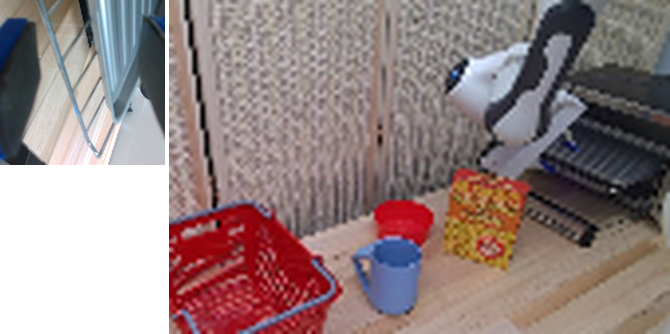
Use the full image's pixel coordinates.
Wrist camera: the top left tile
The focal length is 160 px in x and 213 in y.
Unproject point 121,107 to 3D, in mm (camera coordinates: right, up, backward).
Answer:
(43, -21, -174)

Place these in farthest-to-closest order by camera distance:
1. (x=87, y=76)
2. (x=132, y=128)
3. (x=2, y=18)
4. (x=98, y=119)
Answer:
(x=132, y=128), (x=98, y=119), (x=87, y=76), (x=2, y=18)

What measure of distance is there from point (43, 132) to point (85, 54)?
0.124 m

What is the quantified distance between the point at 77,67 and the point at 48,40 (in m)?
0.082

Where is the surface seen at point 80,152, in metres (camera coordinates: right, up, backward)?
(-0.005, -0.119, -0.359)

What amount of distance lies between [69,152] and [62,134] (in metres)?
0.048

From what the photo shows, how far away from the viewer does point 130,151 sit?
602 mm

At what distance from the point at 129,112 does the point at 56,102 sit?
0.469 metres

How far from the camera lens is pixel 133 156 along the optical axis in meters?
0.594

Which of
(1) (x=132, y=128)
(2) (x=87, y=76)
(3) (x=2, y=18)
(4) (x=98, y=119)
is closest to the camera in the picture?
(3) (x=2, y=18)

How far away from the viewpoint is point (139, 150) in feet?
1.947

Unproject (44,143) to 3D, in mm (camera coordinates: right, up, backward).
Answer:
(-59, -71, -246)

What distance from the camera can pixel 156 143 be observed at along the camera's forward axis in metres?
0.583

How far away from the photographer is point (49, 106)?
9.32 inches

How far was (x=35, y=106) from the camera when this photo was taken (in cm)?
21.3

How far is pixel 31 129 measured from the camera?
0.709ft

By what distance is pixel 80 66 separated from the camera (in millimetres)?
283

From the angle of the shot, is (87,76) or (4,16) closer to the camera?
(4,16)

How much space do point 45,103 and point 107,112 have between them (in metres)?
0.260

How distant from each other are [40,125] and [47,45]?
86mm

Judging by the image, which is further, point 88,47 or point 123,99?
point 88,47

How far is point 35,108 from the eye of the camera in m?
0.214

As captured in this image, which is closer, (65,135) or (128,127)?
(65,135)
